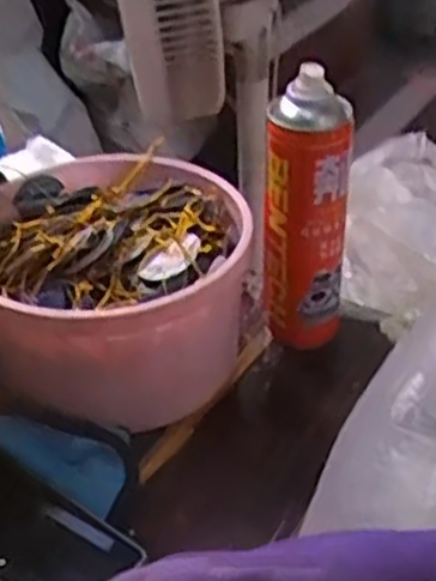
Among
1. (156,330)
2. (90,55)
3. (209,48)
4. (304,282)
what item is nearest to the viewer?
(156,330)

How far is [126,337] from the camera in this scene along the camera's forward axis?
56.4 centimetres

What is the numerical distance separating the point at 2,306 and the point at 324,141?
264 mm

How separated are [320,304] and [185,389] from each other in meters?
0.15

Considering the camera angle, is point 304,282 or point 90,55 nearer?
point 304,282

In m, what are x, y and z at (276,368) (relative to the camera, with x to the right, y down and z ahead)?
(0.051, 0.068, 0.706)

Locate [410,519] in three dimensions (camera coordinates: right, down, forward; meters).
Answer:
(0.113, 0.133, 0.461)

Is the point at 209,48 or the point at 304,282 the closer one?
the point at 304,282

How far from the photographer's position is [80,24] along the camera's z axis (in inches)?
97.34

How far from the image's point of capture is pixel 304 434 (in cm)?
65.9

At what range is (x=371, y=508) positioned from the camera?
479mm

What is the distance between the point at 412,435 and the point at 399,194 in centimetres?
98.5

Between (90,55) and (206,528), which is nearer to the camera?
(206,528)

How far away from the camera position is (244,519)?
591mm

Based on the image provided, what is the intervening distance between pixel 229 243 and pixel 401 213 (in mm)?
717

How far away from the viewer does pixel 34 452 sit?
0.60 meters

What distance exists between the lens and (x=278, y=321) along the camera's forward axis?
0.72 metres

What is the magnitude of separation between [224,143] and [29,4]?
1.64m

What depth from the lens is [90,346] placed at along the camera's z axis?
573 mm

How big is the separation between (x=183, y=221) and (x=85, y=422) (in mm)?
170

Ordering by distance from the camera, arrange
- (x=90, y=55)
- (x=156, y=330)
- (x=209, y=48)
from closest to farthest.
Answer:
(x=156, y=330), (x=209, y=48), (x=90, y=55)

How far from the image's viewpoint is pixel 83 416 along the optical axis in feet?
2.08

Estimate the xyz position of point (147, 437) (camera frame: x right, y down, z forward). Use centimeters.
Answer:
(-5.4, 11.4, 62.5)
